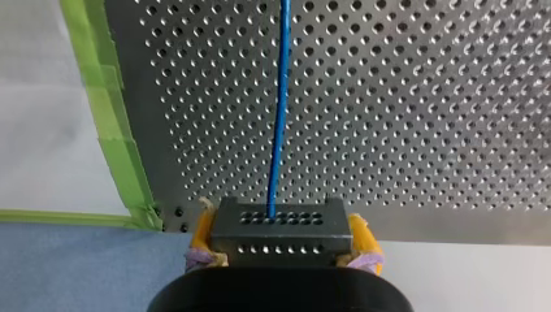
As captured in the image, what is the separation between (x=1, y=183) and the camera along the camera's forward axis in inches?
20.64

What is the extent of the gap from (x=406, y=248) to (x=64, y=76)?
454 millimetres

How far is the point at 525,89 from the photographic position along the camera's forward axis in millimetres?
367

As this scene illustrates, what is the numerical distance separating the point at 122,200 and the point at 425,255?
40.6cm

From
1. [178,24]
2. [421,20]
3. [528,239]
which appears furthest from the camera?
[528,239]

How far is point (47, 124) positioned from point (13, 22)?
0.115 meters

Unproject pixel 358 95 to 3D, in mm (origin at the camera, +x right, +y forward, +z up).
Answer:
(79, 383, 70)

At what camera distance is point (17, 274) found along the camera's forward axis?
63.5cm

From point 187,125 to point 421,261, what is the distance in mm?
356

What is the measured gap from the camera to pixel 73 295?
0.651m

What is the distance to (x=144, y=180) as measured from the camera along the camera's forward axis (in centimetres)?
48.4

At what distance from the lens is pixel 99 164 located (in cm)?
47.7

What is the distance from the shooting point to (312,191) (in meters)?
0.468

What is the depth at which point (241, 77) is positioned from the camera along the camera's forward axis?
0.383 metres

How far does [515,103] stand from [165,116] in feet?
1.147

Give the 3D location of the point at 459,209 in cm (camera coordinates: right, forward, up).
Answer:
(21.5, 46.3, -5.1)

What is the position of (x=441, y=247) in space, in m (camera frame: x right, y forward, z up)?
(0.213, 0.509, -0.105)

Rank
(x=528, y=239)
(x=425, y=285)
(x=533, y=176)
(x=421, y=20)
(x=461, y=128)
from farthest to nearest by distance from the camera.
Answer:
1. (x=425, y=285)
2. (x=528, y=239)
3. (x=533, y=176)
4. (x=461, y=128)
5. (x=421, y=20)

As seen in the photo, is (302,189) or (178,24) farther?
(302,189)

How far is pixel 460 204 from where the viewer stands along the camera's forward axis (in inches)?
18.03

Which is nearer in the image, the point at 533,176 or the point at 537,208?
the point at 533,176

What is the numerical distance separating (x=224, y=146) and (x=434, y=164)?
0.759ft

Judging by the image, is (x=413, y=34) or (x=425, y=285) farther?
(x=425, y=285)
